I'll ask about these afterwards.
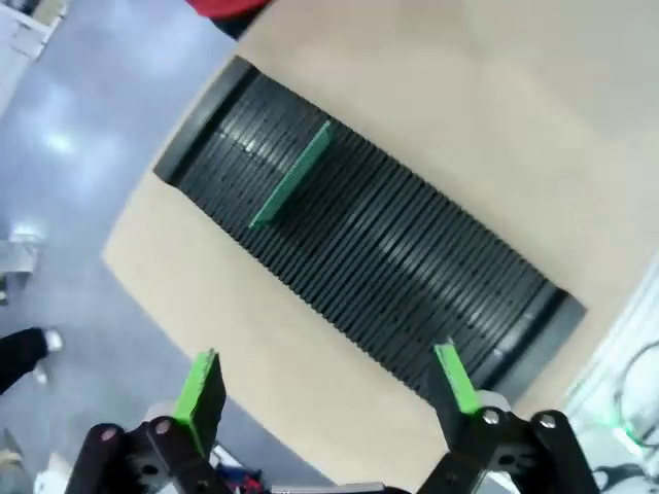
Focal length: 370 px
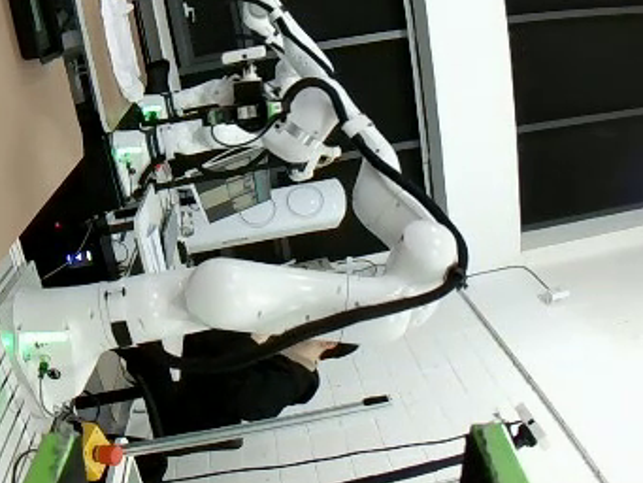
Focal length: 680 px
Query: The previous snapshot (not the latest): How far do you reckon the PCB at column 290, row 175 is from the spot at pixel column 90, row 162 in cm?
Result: Around 189 cm.
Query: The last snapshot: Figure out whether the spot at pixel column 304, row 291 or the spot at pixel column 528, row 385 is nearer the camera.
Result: The spot at pixel column 304, row 291.
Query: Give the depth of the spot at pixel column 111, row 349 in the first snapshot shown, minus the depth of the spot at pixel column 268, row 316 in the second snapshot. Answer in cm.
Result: 60 cm.
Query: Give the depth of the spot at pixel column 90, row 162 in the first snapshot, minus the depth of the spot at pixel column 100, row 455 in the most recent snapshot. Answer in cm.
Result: 63 cm.
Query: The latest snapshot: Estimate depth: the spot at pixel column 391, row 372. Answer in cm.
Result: Around 428 cm.
